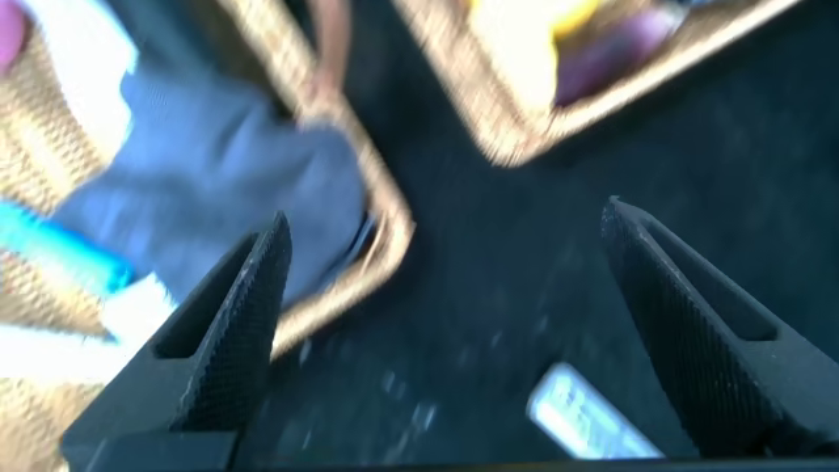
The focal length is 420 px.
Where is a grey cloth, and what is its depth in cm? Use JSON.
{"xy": [216, 164], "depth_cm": 19.4}
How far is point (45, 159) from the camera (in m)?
0.237
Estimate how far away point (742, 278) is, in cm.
33.4
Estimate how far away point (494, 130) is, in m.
0.282
